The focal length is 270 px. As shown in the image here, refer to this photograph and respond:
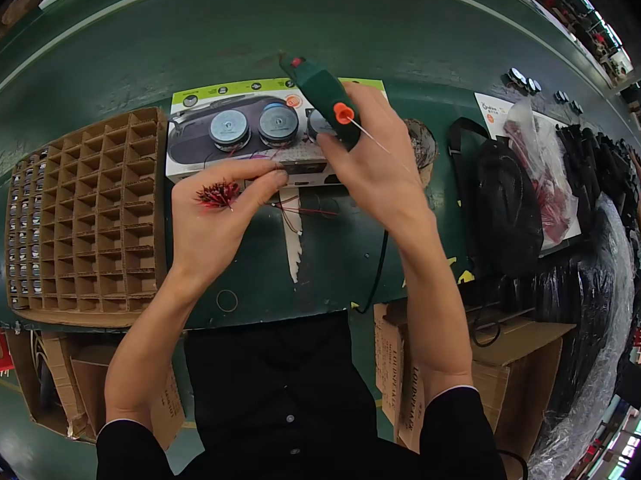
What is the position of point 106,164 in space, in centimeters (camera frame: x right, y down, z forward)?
(-34.4, -12.8, 31.5)

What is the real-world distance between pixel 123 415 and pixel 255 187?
333 millimetres

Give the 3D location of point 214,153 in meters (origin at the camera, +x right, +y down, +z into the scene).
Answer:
(-0.118, -0.099, 0.272)

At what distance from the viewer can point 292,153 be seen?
290 millimetres

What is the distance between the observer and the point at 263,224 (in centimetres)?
38.4

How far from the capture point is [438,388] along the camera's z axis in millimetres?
290

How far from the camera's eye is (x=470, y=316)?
723 millimetres

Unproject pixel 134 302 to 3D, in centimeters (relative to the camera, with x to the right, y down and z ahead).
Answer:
(-26.2, 8.9, 30.1)

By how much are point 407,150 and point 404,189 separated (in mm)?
36

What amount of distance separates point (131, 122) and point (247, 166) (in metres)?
0.29

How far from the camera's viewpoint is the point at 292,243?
1.266 ft

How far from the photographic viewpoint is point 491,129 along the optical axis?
47.4cm

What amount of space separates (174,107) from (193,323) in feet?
1.01

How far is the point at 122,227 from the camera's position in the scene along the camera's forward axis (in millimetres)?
301

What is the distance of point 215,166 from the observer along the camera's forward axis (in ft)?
0.68

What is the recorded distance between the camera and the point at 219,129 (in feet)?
0.84
